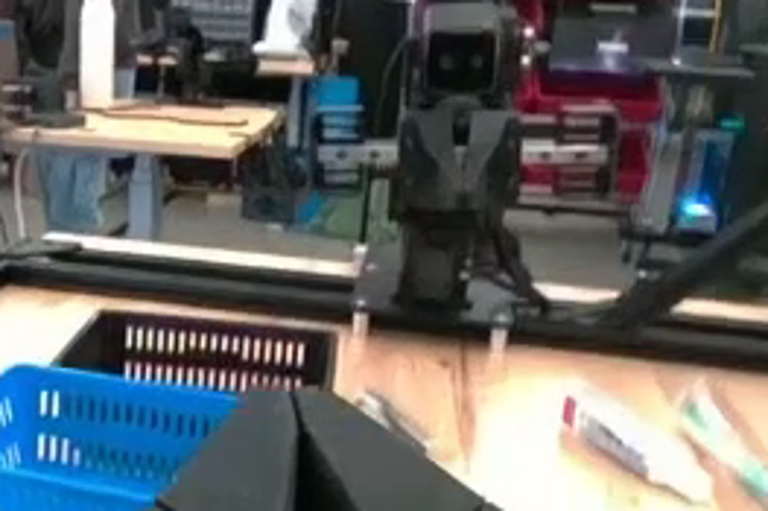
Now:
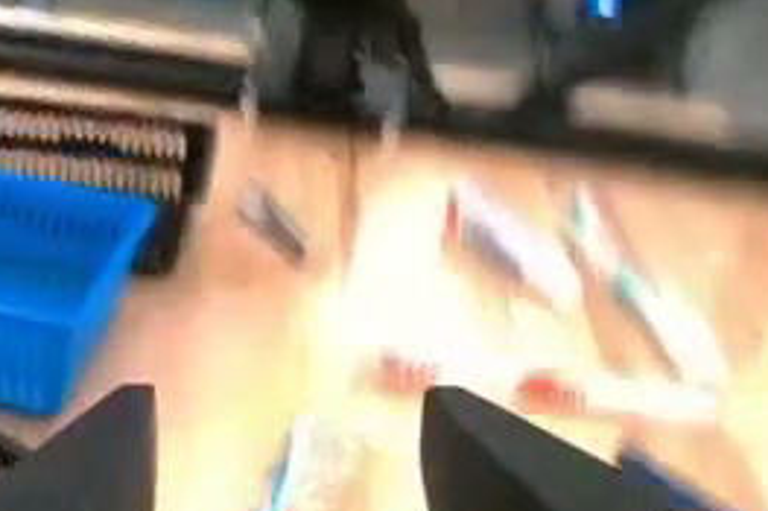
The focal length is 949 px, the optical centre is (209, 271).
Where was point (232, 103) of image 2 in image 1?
[344, 317]
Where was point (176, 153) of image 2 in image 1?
[295, 361]
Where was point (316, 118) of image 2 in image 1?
[425, 329]
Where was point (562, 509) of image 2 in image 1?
on the gripper
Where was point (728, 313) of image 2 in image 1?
out of view
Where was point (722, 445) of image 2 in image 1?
out of view
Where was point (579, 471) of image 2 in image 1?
on the gripper
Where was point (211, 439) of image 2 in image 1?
out of view
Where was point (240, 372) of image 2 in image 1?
out of view
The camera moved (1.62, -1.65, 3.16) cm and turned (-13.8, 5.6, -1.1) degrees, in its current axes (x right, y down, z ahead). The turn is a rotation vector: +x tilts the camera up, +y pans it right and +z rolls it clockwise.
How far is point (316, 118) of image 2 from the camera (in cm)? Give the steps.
In image 1: (425, 329)
Lens distortion: small
Without the rotation = (425, 329) rotated by (13.8, -5.6, 1.1) degrees = (332, 103)
Shift in x = 332 - 316 = 16 px
Pixels from centre = 332 - 209 = 123 px
Depth = (focal length · move right - pixels from centre · move ahead) / shift = (949 · 1.62 - 123 · 3.16) / 16 = (1537.38 - 388.68) / 16 = 1148.7 / 16 = 71.8 cm
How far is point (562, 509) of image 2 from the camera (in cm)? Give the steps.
In image 1: it moves with the camera, so can't triangulate
Estimated depth ≈ 7.3 cm
